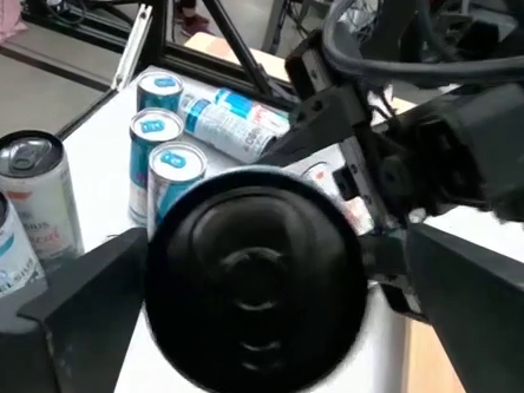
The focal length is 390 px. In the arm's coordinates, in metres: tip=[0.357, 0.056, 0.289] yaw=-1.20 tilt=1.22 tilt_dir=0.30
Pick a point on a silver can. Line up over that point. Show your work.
Silver can: at (240, 138)
Going straight down, the gripper lands at: (278, 249)
Error right in the picture ≈ 0.028 m (measured in the arm's xy plane; from this camera angle, the point appears left of the landing spot)
Error up in the picture ≈ 0.374 m
Picture right, in the arm's axes = (cos(yaw), sin(yaw)) = (cos(-1.20), sin(-1.20)) = (0.362, -0.932)
Picture up, in the arm's axes = (-sin(yaw), cos(yaw)) = (0.932, 0.362)
Move = error right · picture right + error up · picture up = 0.028 · (0.362, -0.932) + 0.374 · (0.932, 0.362) = (0.359, 0.109) m
Goal = tip + move = (0.357, 0.056) + (0.359, 0.109) = (0.716, 0.165) m
Length of the move = √(0.359² + 0.109²) = 0.375 m
Lined up before the move (within 0.02 m)? 0.375 ≥ 0.02, so no
